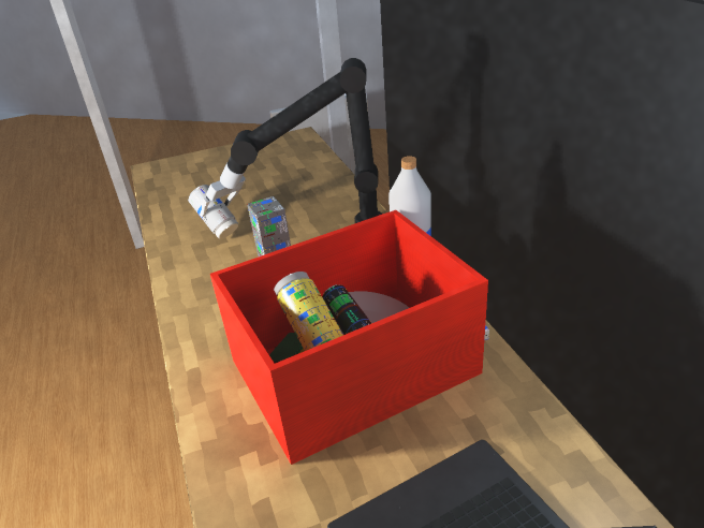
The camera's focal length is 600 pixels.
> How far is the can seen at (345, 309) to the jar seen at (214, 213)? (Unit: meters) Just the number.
0.622
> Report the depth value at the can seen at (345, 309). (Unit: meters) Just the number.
1.102
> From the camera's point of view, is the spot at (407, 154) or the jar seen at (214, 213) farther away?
spot at (407, 154)
